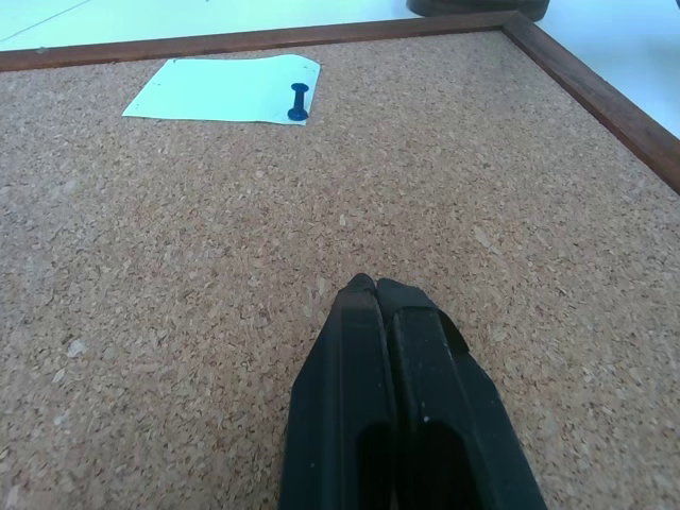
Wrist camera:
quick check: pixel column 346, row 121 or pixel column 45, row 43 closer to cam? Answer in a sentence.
Between pixel column 346, row 121 and pixel column 45, row 43, the one that comes first in depth is pixel column 346, row 121.
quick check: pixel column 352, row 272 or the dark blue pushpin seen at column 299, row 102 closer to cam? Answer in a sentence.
Between pixel column 352, row 272 and the dark blue pushpin seen at column 299, row 102, the one that comes first in depth is pixel column 352, row 272.
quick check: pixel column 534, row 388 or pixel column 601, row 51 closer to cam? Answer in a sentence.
Between pixel column 534, row 388 and pixel column 601, row 51, the one that comes first in depth is pixel column 534, row 388.
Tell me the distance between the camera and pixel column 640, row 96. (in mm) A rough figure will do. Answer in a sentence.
Pixel column 640, row 96 lies at roughly 182 mm from the camera.
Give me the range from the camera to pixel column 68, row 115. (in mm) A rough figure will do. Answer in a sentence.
The z-distance from the camera to pixel column 68, row 115 is 171 mm.
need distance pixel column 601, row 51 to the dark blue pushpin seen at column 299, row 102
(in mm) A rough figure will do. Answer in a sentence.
The 3D distance between pixel column 601, row 51 and the dark blue pushpin seen at column 299, row 102 comes to 165 mm.
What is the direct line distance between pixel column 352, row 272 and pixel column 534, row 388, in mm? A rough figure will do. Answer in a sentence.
The straight-line distance between pixel column 352, row 272 and pixel column 534, row 388 is 52 mm.
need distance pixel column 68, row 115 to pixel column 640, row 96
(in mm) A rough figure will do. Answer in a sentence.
A straight line from pixel column 68, row 115 to pixel column 640, row 96 would be 245 mm long.
